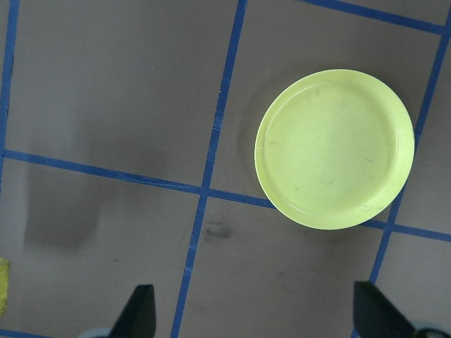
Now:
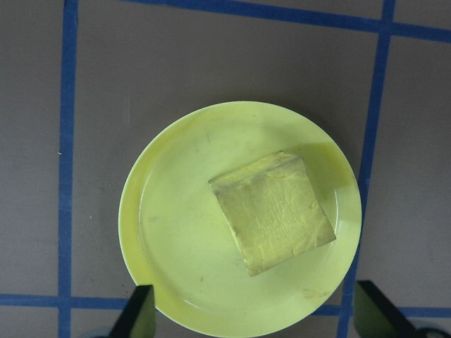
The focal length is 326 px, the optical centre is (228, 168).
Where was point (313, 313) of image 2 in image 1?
[366, 225]
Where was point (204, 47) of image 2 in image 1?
[324, 32]
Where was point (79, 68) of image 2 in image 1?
[242, 37]
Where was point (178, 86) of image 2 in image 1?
[303, 56]
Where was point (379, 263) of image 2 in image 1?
[417, 196]
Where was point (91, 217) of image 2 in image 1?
[231, 136]
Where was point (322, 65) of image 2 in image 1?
[400, 53]
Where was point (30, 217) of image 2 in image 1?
[193, 132]
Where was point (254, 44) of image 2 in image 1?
[357, 33]
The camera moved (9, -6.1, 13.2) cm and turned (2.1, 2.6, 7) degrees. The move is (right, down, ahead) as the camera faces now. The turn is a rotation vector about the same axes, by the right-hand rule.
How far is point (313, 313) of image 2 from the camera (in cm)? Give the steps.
Same point in image 1: (366, 225)
Lens distortion: small
Corrected for the turn = (366, 225) rotated by (-2.1, -2.6, -7) degrees = (356, 220)
Disparity in y = 220 - 313 = -93 px
Pixels from centre = 220 - 168 = 52 px
Depth = (focal length · move down - pixels from centre · move ahead) / disparity = (326 · (-6.1) - 52 · 13.2) / (-93) = (-1988.6 - 686.4) / (-93) = -2675 / (-93) = 28.8 cm
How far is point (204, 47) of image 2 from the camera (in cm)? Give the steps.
Same point in image 1: (324, 32)
Lens distortion: small
Corrected for the turn = (324, 32) rotated by (-2.1, -2.6, -7) degrees = (291, 38)
Disparity in x = 291 - 204 = 87 px
Pixels from centre = 291 - 228 = 63 px
Depth = (focal length · move right - pixels from centre · move ahead) / disparity = (326 · 9 - 63 · 13.2) / 87 = (2934 - 831.6) / 87 = 2102.4 / 87 = 24.2 cm
